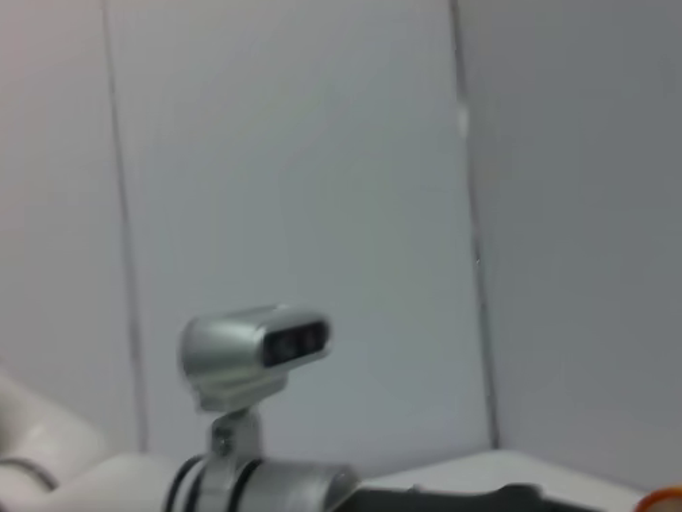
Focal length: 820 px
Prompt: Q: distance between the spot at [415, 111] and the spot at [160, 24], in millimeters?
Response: 323mm

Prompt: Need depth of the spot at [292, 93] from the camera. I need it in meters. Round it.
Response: 0.97m

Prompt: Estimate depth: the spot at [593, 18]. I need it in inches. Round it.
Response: 34in

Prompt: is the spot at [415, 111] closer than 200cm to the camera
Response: yes

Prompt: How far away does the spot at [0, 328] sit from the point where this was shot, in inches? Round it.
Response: 34in

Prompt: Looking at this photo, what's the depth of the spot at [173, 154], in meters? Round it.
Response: 0.92m

